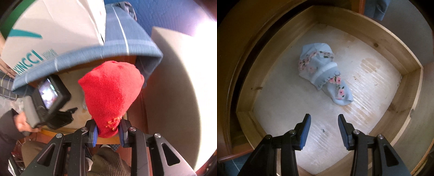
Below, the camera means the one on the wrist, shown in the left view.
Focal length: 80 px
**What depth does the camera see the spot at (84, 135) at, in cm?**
7.4

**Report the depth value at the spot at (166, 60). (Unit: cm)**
18.9

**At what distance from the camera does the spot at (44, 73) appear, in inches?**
5.3

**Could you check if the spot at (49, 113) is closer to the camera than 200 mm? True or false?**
true

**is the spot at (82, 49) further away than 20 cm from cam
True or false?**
false

